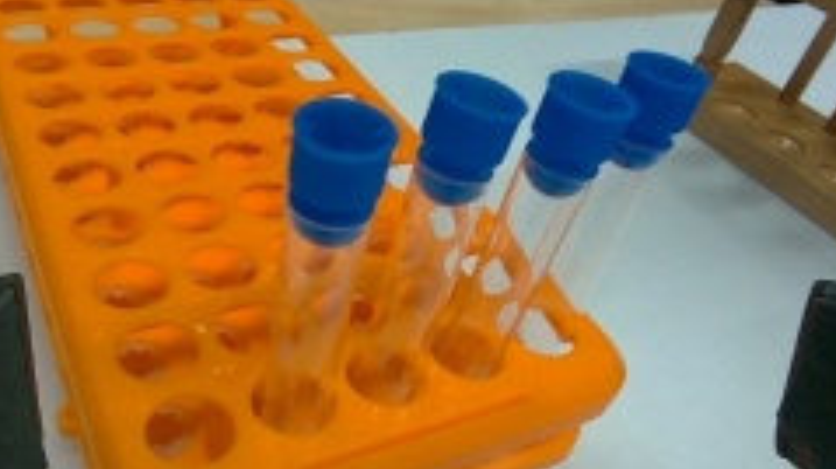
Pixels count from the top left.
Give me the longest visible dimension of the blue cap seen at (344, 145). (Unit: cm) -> The length of the blue cap seen at (344, 145) is about 2.3 centimeters.
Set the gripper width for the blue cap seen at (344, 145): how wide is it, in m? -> The physical width of the blue cap seen at (344, 145) comes out to 0.014 meters.
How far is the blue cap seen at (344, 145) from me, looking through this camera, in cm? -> Relative to the camera, the blue cap seen at (344, 145) sits at a depth of 11.8 centimeters.
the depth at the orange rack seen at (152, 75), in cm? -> The orange rack seen at (152, 75) has a depth from the camera of 25.4 centimeters.
